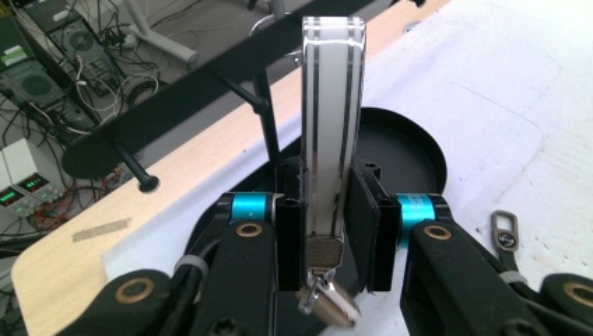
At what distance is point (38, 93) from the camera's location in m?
1.122

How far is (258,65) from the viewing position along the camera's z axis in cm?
18.6

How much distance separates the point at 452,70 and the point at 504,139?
0.413 ft

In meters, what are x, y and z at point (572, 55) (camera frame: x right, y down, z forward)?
(0.382, -0.156, 0.417)

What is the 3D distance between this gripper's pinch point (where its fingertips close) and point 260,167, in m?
0.209

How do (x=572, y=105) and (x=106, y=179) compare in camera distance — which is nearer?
(x=572, y=105)

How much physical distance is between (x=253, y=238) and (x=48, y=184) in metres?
1.317

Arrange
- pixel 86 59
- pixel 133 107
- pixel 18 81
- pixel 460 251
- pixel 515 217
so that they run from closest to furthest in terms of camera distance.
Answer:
pixel 460 251 → pixel 133 107 → pixel 515 217 → pixel 18 81 → pixel 86 59

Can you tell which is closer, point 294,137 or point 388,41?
point 294,137

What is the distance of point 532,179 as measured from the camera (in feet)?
1.051

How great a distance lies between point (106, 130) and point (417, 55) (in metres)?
0.428

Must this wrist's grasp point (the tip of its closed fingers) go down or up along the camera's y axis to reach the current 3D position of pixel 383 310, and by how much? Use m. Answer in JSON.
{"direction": "down", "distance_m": 0.117}

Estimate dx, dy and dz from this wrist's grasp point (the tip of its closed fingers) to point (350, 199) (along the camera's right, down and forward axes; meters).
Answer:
(0.007, 0.002, -0.019)

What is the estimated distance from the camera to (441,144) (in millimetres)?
354

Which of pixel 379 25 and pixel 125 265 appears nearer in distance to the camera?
pixel 125 265

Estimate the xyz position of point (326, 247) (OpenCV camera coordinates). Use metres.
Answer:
(0.011, 0.029, 0.110)

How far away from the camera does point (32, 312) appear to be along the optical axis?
307 millimetres

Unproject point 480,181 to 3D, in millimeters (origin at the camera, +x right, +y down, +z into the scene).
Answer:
(197, 14, 325)

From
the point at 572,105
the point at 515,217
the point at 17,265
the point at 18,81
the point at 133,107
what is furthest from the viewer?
the point at 18,81

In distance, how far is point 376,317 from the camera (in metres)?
0.262

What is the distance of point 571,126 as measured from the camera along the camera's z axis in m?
0.354

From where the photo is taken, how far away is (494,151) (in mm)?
343

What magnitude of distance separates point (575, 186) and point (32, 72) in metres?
1.492

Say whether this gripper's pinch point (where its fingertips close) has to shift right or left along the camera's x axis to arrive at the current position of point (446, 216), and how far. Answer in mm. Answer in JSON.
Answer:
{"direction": "right", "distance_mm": 29}

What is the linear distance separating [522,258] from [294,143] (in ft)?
0.806

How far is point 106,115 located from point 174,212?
1.260 meters

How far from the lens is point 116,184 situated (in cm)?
112.1
